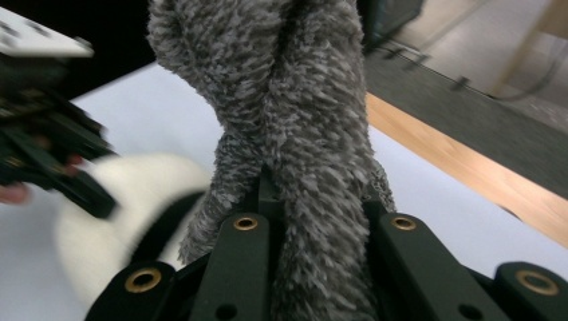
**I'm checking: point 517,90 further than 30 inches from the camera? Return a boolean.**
true

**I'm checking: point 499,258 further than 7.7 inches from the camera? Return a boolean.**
true

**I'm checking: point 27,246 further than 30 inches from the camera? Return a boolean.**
false

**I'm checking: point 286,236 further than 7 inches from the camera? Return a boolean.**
false

